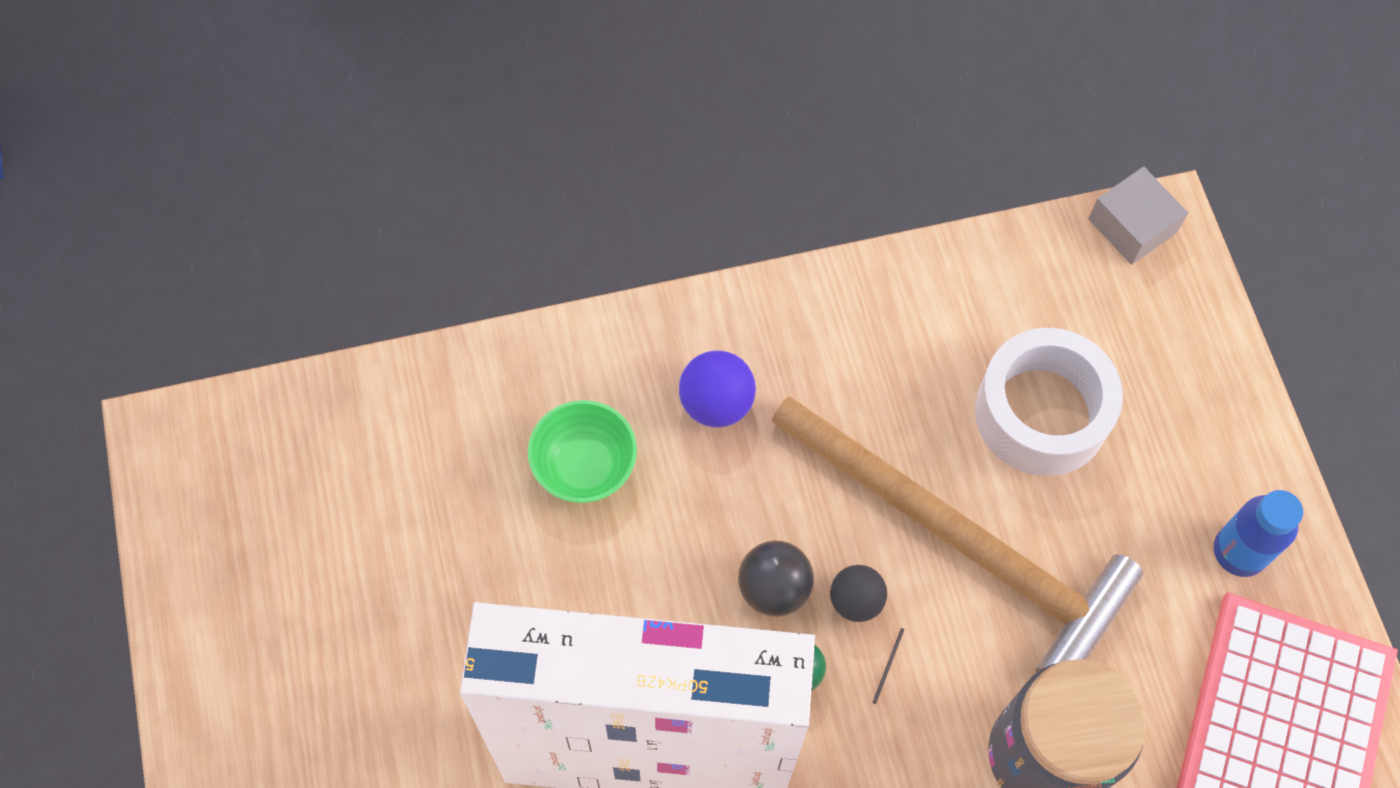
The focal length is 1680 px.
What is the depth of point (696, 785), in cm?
115.6
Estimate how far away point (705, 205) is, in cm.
241.0
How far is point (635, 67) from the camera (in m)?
2.50
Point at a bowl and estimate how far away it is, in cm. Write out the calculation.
Pixel: (582, 451)
Edge pixels: (528, 451), (636, 451)
Apparent span = 636 - 528 = 108 px
Physical span ≈ 8.3 cm
Distance from the camera = focal length · physical span / apparent span = 1680 · 8.3 / 108 = 129.1 cm
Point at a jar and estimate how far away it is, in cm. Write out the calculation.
Pixel: (1068, 729)
Edge pixels: (994, 723), (1145, 723)
Apparent span = 1145 - 994 = 151 px
Physical span ≈ 10.8 cm
Distance from the camera = focal length · physical span / apparent span = 1680 · 10.8 / 151 = 120.2 cm
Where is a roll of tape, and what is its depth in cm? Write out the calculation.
Pixel: (1066, 363)
Edge pixels: (1017, 469), (1079, 335)
Apparent span = √((1079 - 1017)² + (469 - 335)²) = 148 px
Physical span ≈ 11.6 cm
Distance from the camera = focal length · physical span / apparent span = 1680 · 11.6 / 148 = 131.7 cm
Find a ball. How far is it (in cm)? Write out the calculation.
Pixel: (717, 388)
Edge pixels: (679, 389), (755, 389)
Apparent span = 755 - 679 = 76 px
Physical span ≈ 5.8 cm
Distance from the camera = focal length · physical span / apparent span = 1680 · 5.8 / 76 = 128.2 cm
